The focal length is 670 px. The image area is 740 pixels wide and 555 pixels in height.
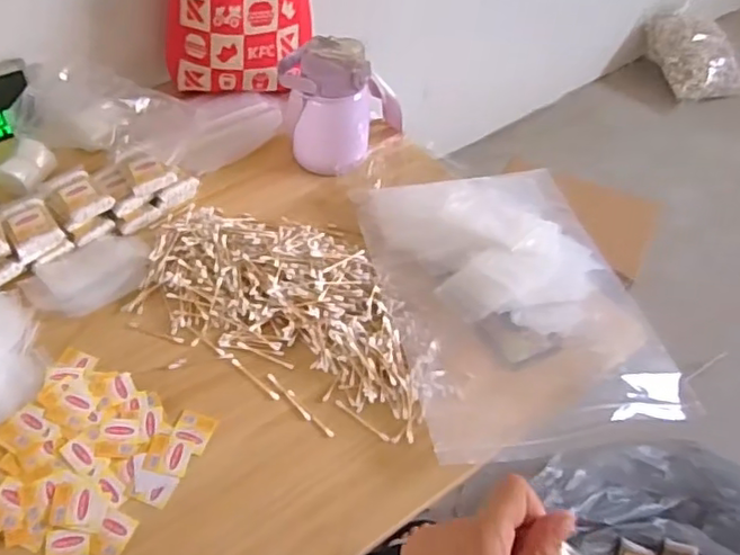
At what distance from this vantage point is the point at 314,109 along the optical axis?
87.0 cm

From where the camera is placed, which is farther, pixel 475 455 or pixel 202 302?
pixel 202 302

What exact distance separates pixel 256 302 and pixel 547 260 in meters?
0.347

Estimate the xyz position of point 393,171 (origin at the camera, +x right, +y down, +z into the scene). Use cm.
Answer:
(3.1, -15.0, 95.5)

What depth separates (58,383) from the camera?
683 millimetres

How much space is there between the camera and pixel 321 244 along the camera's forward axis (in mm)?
817

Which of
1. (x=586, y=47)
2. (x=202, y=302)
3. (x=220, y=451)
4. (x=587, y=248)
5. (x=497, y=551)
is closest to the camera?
(x=497, y=551)

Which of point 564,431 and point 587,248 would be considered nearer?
point 564,431

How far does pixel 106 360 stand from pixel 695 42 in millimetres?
1937

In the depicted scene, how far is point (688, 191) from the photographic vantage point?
1.603 m

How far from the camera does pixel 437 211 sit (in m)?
0.857

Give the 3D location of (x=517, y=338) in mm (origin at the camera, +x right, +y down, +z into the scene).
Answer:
(160, 67, 750)

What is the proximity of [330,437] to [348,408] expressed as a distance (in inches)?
1.50

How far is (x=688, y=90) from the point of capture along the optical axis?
6.611 ft

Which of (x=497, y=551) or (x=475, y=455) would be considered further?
(x=475, y=455)

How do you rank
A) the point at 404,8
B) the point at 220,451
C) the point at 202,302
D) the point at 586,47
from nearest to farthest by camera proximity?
the point at 220,451
the point at 202,302
the point at 404,8
the point at 586,47

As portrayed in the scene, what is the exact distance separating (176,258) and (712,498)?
985 mm

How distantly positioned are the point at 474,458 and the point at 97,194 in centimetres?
54.6

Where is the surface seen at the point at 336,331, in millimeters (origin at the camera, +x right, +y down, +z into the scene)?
(-39, 59, 733)

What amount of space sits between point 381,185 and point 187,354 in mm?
361

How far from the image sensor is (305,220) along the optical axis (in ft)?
2.887

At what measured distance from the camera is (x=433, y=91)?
5.699 ft

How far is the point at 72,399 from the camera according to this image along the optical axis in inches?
26.49
